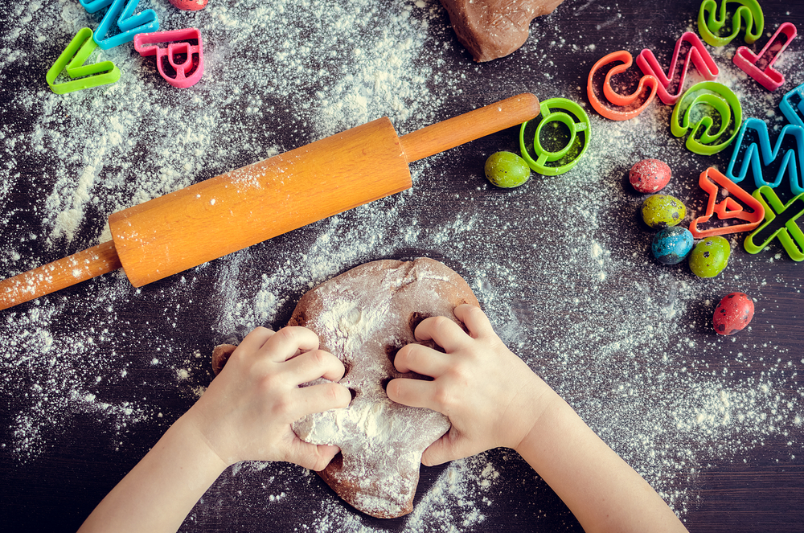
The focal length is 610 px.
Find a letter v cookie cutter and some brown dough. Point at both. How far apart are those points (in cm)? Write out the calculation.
Letter v cookie cutter: pixel (79, 67), depth ≈ 34.3 cm
Brown dough: pixel (367, 359), depth ≈ 32.2 cm
Gap across the image ≈ 23.0 cm
Depth gap = 34.3 - 32.2 = 2.1 cm
Distance = √(gap across the image² + depth gap²) = √(23.0² + 2.1²) = 23.1 cm
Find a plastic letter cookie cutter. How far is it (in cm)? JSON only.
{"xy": [691, 55], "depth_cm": 36.1}
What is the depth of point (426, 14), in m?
0.360
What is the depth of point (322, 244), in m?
0.348
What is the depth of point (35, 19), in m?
0.355
